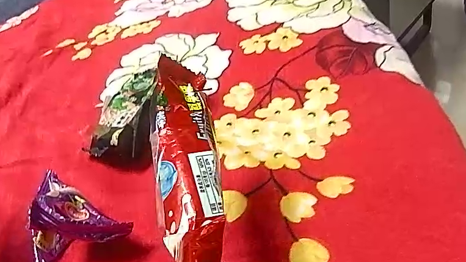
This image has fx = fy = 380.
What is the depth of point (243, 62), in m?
0.259
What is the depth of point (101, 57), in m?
0.338
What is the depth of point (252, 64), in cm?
25.5
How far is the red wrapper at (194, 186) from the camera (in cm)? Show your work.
Actual size ≈ 2.2 cm
Opposite edges: (157, 190), (222, 184)
Size in the image = sqrt((222 - 157)^2 + (190 - 184)^2) = 65 px
Distance = focal length * actual size / size in the image = 380 * 2.2 / 65 = 12.9 cm
